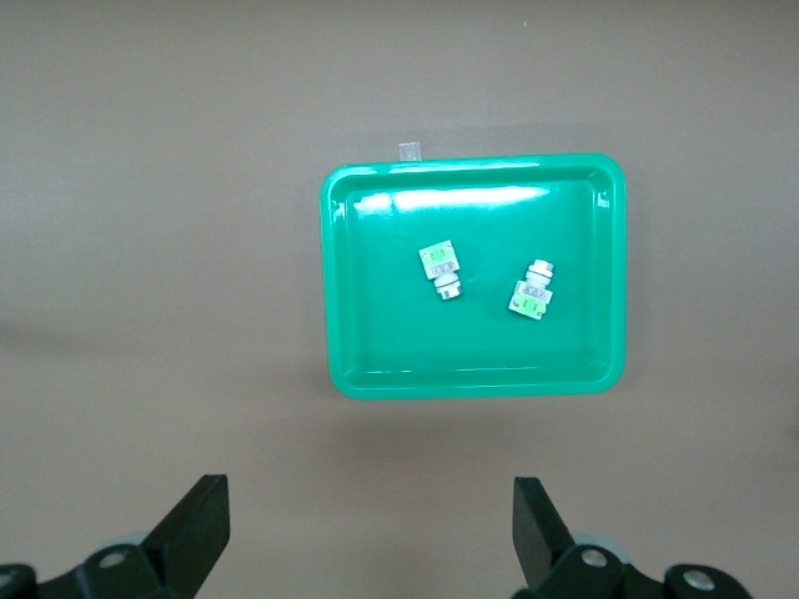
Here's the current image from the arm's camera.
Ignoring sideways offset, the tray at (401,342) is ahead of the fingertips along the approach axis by 0.416m.
